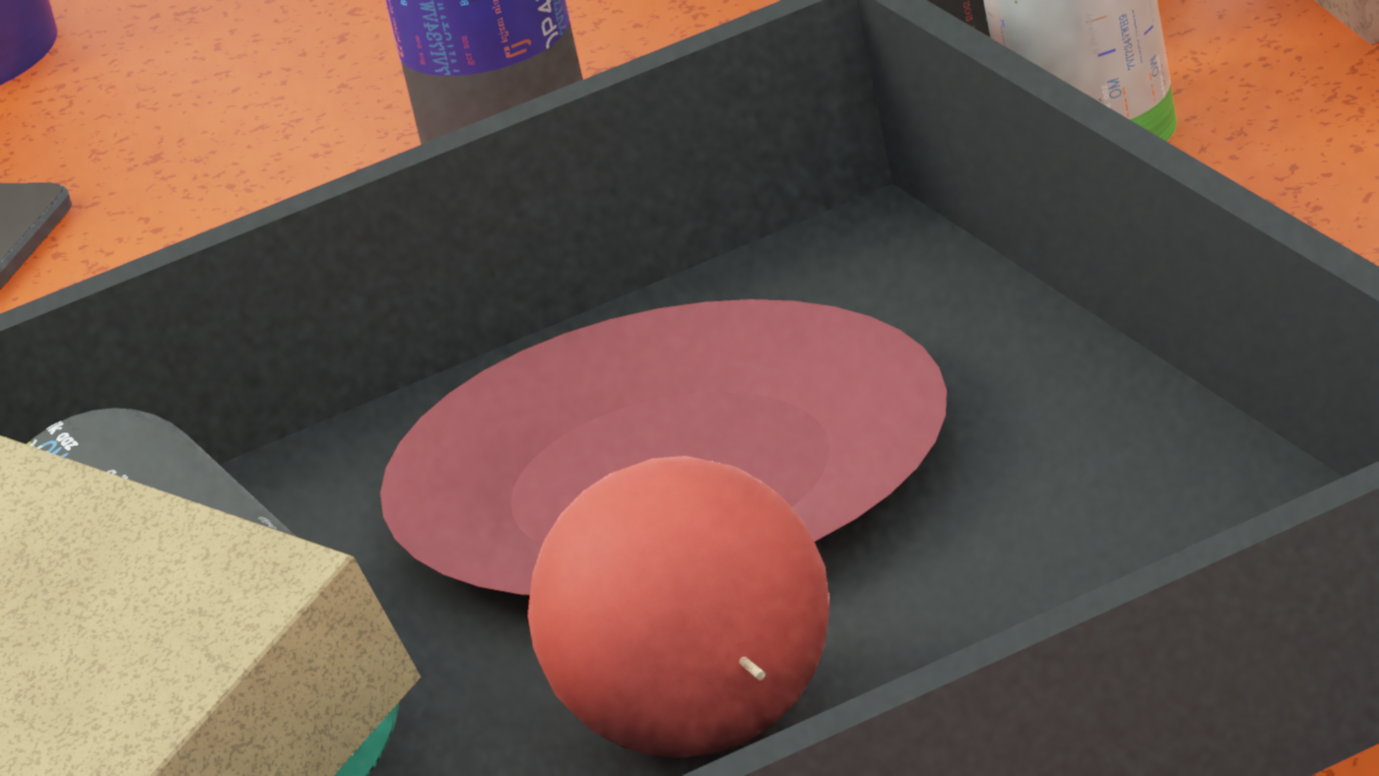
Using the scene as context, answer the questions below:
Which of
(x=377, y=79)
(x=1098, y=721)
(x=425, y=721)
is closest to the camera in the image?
(x=1098, y=721)

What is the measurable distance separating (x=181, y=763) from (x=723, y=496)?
0.182 metres

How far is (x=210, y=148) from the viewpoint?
1.943 meters

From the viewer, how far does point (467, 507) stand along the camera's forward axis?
1652 millimetres

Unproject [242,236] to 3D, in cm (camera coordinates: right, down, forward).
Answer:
(-13.9, -4.7, 170.3)

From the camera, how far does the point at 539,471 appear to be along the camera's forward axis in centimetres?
167.5

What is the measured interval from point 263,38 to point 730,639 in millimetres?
597

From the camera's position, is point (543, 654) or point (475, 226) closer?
point (543, 654)

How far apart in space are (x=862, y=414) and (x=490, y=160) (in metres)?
0.161

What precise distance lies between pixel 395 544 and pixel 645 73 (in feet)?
0.616

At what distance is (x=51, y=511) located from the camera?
1.477 m

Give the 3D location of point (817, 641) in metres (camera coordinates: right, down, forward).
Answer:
(0.035, 0.069, 1.501)

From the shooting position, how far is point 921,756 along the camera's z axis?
139.9 centimetres

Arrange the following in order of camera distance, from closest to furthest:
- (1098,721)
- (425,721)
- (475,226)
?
1. (1098,721)
2. (425,721)
3. (475,226)

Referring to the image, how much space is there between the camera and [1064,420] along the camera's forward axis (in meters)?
1.649

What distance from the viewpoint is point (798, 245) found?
178.2 centimetres

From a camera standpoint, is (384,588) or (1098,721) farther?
(384,588)

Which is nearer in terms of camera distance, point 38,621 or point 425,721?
point 38,621

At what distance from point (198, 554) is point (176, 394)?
27.6cm

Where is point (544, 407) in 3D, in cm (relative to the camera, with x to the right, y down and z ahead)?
(-4.5, 0.6, 170.0)

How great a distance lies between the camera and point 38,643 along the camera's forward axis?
143.8 centimetres

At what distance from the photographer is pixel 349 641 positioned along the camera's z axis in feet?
4.673

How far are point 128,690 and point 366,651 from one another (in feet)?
0.209
